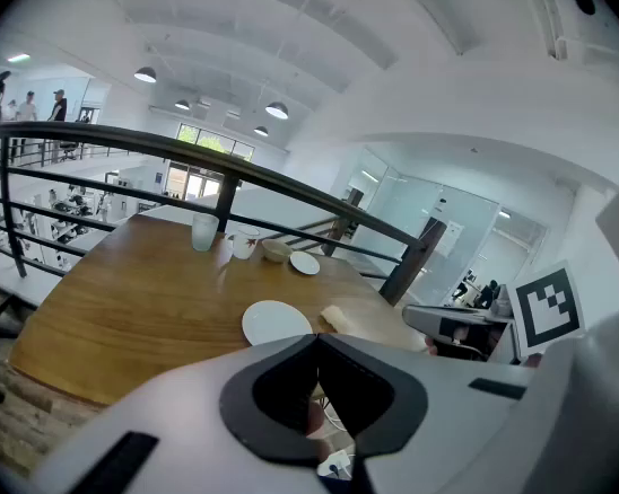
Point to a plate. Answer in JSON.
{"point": [278, 320]}
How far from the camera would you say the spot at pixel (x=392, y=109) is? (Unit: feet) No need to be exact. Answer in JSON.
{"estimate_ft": 6}
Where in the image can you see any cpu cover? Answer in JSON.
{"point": null}
